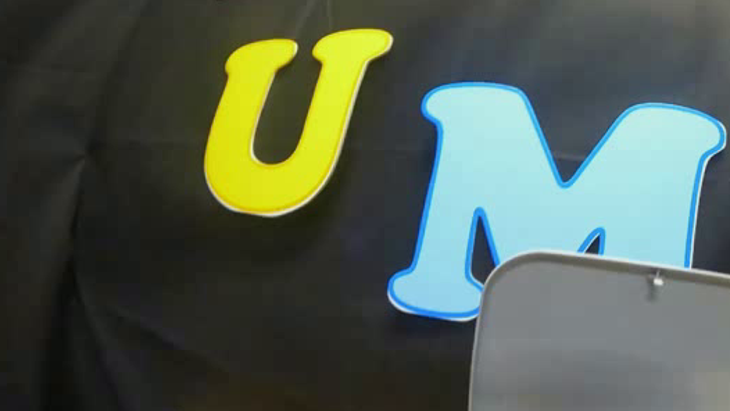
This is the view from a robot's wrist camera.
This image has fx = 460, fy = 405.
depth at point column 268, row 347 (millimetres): 592
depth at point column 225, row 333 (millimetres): 636
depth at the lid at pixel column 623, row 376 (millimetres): 188
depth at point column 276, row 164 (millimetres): 605
